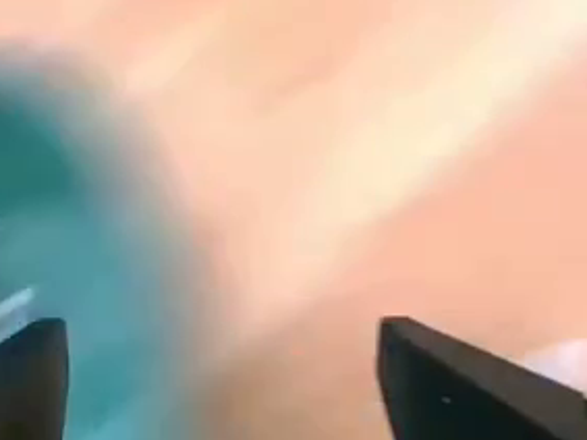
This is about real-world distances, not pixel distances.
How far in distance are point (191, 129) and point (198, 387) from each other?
0.259 feet

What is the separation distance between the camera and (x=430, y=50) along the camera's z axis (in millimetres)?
207

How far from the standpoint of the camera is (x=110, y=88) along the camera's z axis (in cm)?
21.5

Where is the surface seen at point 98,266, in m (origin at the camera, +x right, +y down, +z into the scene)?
(-0.061, 0.015, 0.204)

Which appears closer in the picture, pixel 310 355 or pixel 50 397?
pixel 50 397

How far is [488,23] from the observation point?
207 mm

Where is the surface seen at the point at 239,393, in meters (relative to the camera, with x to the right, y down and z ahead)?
(-0.016, 0.050, 0.194)

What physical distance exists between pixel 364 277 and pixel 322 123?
0.047 meters

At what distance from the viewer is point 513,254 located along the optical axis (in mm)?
194

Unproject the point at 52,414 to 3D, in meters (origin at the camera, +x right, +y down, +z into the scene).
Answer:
(-0.034, 0.028, 0.091)

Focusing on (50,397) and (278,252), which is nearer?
(50,397)

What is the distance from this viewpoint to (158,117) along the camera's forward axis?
0.212 m

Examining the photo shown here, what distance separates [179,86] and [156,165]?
2.7 cm

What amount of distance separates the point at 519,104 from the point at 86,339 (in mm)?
143

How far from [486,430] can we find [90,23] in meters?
0.189

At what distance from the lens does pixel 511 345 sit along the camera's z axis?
0.624ft

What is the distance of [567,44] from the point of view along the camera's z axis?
204 mm

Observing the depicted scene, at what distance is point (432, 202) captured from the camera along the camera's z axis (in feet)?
0.653

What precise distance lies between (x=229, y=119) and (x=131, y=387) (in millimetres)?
87

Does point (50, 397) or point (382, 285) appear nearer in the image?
point (50, 397)

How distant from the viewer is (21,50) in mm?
221
